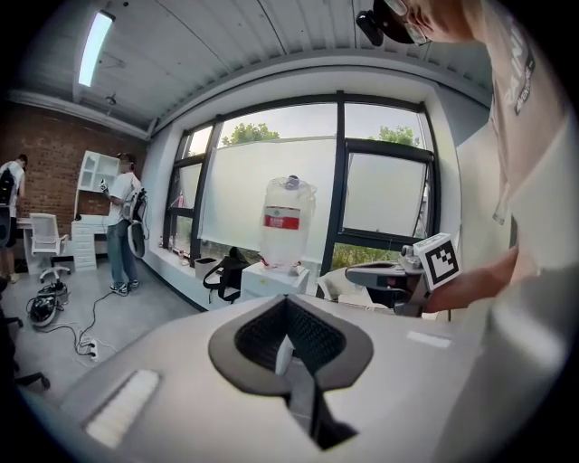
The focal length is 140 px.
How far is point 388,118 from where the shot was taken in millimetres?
1002

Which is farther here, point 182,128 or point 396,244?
point 182,128

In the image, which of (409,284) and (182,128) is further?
(182,128)

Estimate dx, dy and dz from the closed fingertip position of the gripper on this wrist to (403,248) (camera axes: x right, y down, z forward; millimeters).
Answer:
(211, -20, 100)

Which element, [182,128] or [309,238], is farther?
[182,128]

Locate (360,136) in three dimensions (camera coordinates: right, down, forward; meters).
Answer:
(0.722, -0.931, 1.093)

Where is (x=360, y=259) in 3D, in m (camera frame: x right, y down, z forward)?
(0.669, 0.263, 1.146)

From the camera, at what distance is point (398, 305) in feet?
0.589

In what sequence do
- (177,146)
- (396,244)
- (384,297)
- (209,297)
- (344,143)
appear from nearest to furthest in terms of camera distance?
(384,297) < (396,244) < (344,143) < (209,297) < (177,146)

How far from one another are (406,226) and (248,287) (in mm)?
1399

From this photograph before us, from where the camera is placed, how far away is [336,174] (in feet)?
3.538

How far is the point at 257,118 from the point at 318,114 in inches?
31.61

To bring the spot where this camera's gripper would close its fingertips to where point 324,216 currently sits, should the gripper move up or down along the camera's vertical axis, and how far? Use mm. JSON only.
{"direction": "up", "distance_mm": 179}

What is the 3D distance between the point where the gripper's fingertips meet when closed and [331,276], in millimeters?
177

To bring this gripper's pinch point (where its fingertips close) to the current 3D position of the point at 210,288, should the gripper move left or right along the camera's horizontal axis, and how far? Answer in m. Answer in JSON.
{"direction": "left", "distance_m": 0.744}

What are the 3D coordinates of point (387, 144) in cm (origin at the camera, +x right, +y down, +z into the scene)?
(90.8, -78.1, 94.9)

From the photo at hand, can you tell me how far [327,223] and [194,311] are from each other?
1.739 m

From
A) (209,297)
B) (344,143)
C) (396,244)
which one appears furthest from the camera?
(209,297)

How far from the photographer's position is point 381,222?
3.619 ft

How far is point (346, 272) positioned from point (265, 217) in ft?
1.654

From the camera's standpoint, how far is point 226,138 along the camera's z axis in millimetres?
1618

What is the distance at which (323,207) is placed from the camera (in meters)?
1.214

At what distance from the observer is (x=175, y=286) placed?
4.605 feet

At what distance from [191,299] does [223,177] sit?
154.7 centimetres

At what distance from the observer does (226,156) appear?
1576 mm

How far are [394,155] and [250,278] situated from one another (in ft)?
5.010

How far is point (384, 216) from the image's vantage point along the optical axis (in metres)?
1.090
